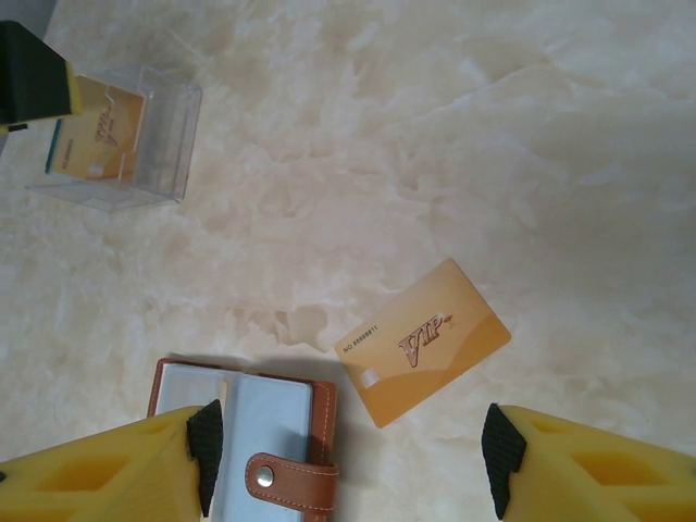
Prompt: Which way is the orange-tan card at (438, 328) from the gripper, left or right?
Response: right

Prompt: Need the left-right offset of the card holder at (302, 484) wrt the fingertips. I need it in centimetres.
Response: left 2.2 cm

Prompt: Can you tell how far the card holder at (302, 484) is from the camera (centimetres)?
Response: roughly 20.5 cm

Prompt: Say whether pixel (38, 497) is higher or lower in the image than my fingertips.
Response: lower

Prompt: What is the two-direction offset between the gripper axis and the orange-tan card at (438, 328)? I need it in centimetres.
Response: right 4.8 cm, down 5.6 cm

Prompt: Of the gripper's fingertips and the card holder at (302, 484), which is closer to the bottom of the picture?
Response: the card holder at (302, 484)

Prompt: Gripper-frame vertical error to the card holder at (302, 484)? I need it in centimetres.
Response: down 11.2 cm

